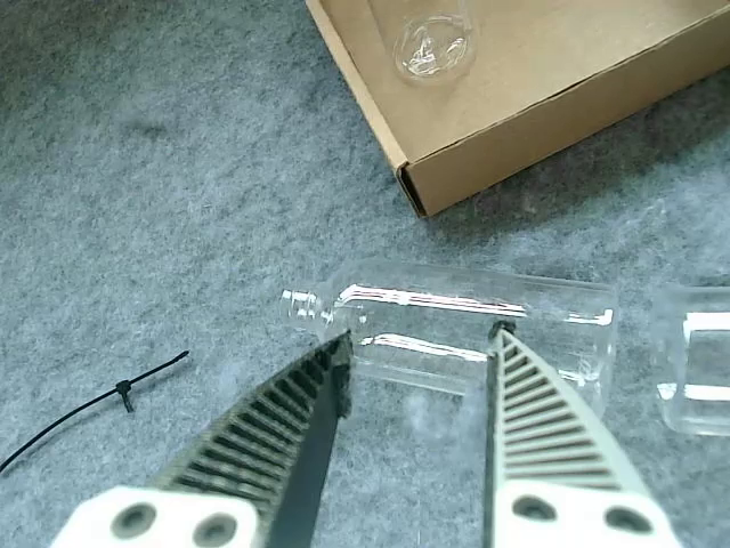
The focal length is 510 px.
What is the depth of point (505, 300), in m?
0.19
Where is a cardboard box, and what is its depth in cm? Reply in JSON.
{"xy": [564, 67], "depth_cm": 21.1}
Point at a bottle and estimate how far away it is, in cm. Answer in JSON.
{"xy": [419, 320], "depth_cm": 19.8}
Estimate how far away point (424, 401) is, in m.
0.19
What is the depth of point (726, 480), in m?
0.15
